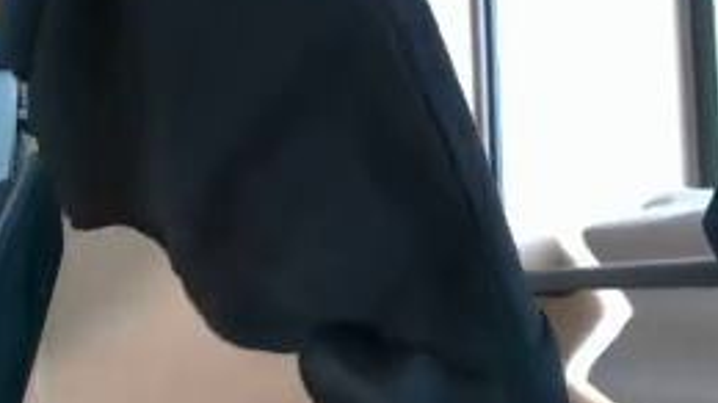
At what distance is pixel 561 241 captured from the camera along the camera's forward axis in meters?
1.22

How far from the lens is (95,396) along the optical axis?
3.589ft

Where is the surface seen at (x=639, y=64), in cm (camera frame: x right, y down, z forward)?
(38.5, -18.8, 125.2)

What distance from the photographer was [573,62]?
4.044 feet

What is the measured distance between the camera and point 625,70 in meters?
1.25

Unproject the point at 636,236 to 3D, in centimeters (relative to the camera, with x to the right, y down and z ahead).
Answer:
(36.2, 4.5, 118.0)

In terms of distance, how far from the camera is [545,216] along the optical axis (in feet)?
3.97

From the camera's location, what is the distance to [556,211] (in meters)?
1.22

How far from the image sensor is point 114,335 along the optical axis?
1104 millimetres

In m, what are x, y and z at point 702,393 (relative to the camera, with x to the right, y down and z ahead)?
(0.421, 0.235, 1.102)

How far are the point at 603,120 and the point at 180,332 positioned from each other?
0.63 meters

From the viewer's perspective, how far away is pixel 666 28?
1265 mm

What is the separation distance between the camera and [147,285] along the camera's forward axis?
1.12 meters
